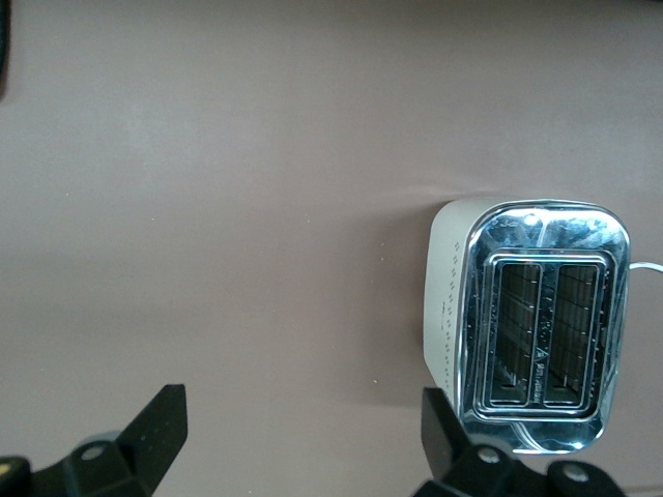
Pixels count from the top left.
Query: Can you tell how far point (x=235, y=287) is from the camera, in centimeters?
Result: Around 55.2 cm
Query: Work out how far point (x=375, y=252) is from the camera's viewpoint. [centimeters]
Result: Around 54.2 cm
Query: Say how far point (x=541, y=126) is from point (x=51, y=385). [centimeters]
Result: Around 77.0 cm
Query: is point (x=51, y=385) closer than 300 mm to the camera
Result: Nope
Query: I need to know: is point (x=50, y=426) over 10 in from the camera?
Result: Yep
